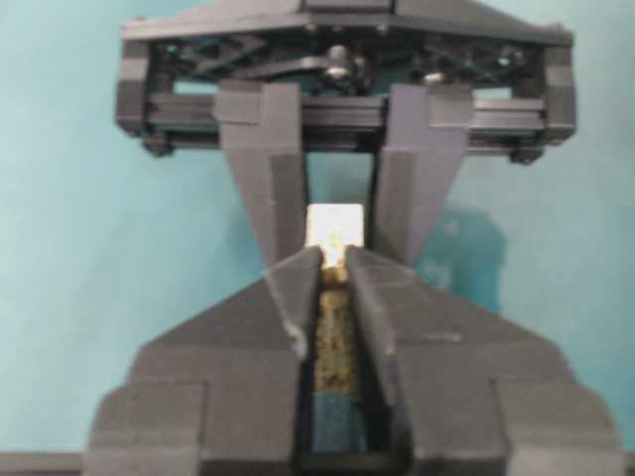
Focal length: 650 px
From the look of it, the spot at (63, 173) is 0.238 metres from the camera.
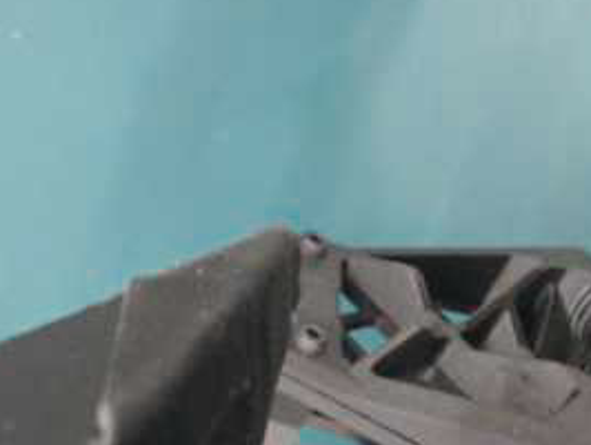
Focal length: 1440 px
From the look of it, the spot at (125, 214) is 0.341 metres from the camera.
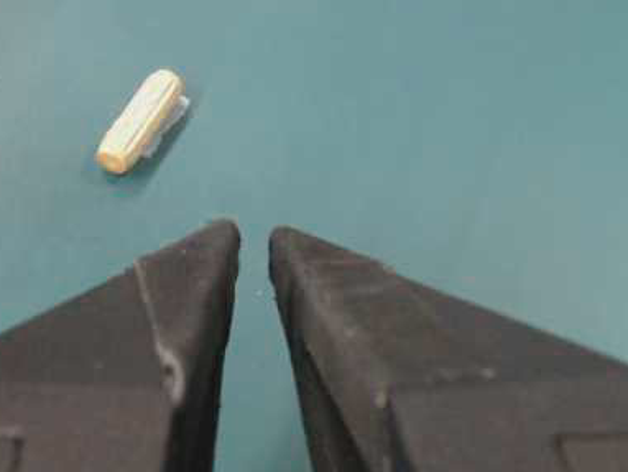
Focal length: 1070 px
From the look of it, the spot at (618, 155) is 0.225 metres from the camera.
